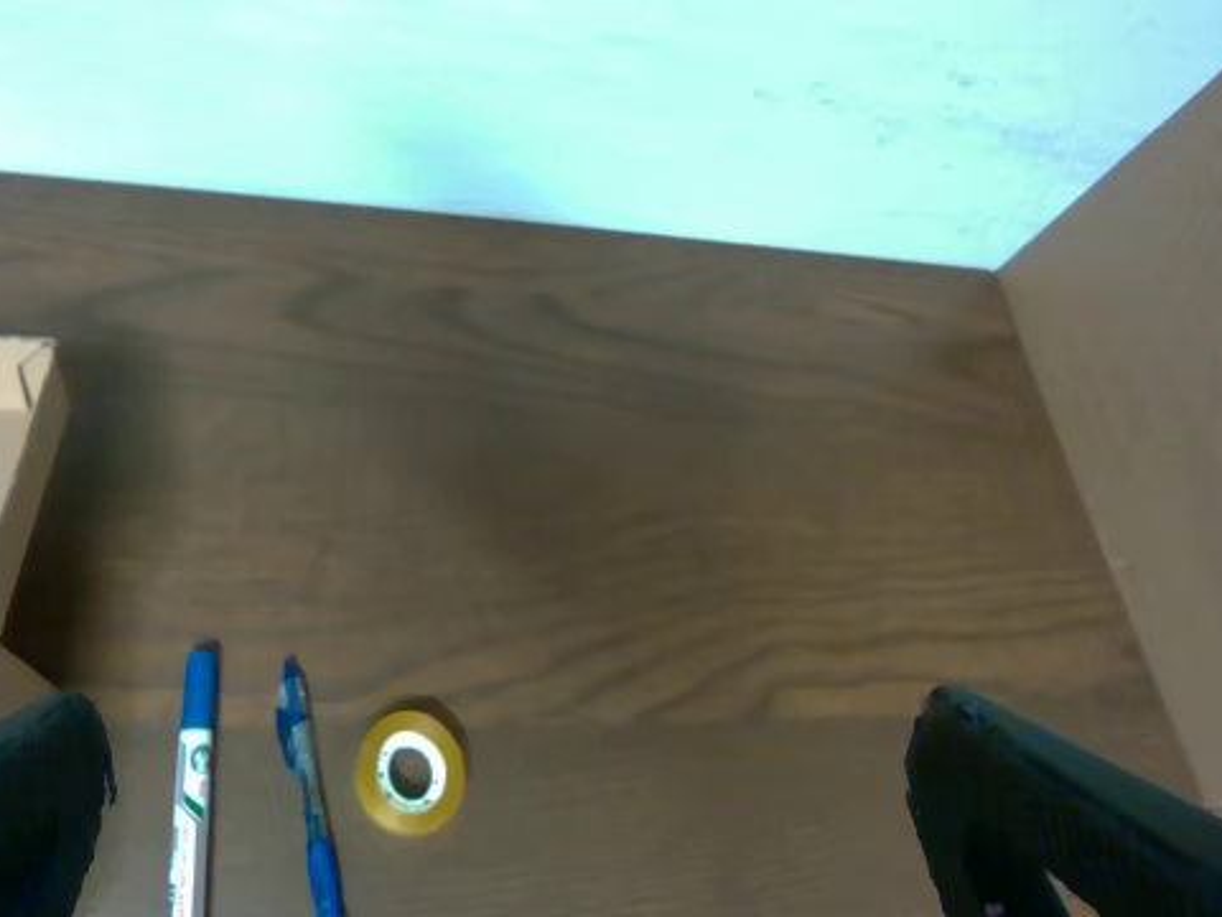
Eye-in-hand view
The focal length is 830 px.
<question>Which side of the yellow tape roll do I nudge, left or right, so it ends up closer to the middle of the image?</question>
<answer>left</answer>
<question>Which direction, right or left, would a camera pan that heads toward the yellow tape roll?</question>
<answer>left</answer>
